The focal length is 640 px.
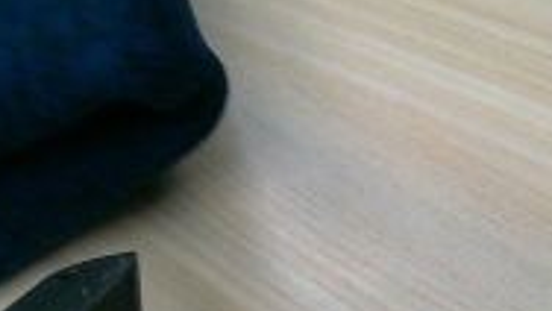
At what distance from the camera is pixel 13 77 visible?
12.8cm

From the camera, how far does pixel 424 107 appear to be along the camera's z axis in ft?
0.459

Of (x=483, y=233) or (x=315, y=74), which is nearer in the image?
(x=483, y=233)

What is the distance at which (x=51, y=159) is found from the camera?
138mm

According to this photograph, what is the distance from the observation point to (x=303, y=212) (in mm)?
128

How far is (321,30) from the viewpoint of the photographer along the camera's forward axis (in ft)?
0.521

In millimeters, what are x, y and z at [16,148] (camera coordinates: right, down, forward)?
(-51, -1, 135)

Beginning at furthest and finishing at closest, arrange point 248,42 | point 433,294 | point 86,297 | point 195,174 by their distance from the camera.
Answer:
1. point 248,42
2. point 195,174
3. point 433,294
4. point 86,297

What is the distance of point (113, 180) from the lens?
13.4cm

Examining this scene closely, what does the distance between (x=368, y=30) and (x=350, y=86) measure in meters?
0.018

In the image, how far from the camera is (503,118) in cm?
13.5

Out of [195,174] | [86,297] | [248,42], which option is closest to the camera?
[86,297]

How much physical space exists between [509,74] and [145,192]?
8.4 cm

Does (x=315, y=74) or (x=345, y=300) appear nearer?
(x=345, y=300)

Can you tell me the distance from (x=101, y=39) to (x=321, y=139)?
0.156ft

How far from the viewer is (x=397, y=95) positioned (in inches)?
5.63

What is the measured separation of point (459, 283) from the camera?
0.373 feet

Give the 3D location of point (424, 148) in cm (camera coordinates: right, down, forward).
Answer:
(3.1, -0.1, 13.3)

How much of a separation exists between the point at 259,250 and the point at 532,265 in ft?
0.171

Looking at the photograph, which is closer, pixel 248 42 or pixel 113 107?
pixel 113 107

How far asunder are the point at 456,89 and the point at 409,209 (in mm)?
34

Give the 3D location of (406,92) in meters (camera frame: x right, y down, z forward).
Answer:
(0.029, -0.014, 0.143)

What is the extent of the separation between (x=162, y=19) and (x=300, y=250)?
0.171 ft
